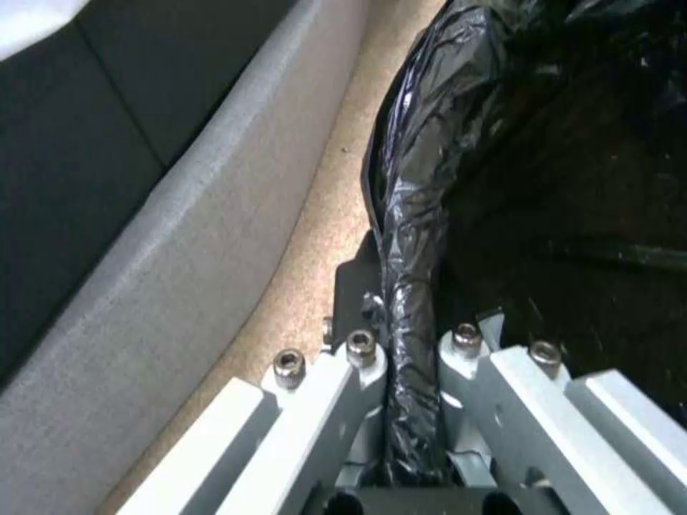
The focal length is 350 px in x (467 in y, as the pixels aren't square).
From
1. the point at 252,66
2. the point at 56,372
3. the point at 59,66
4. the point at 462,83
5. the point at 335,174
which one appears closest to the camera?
the point at 462,83

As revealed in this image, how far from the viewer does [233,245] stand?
418 mm

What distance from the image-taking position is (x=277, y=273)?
1.674ft

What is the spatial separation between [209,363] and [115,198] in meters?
0.196

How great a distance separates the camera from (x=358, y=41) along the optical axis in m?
0.719

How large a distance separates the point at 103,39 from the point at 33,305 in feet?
0.552

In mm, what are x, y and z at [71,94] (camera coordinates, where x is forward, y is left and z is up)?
(267, 210, 96)

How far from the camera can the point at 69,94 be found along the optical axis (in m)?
0.266

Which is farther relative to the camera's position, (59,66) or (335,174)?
(335,174)

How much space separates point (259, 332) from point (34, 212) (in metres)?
0.262

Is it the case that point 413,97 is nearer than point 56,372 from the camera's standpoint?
Yes

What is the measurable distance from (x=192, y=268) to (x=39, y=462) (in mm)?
183

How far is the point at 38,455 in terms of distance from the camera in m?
0.307

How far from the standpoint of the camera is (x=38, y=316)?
0.899ft

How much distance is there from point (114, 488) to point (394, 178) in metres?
0.454

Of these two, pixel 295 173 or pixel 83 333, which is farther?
pixel 295 173

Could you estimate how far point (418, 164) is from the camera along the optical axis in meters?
0.111

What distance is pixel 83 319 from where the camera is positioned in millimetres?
297

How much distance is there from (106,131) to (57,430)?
20.8 cm

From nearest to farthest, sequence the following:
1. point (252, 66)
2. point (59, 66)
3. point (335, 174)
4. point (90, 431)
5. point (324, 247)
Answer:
point (59, 66) → point (90, 431) → point (252, 66) → point (324, 247) → point (335, 174)

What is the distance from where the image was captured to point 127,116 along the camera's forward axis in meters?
0.312

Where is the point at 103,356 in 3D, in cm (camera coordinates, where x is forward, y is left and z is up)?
(32.2, 22.3, -6.8)

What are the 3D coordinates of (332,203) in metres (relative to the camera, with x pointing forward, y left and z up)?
(0.560, 0.016, 0.067)
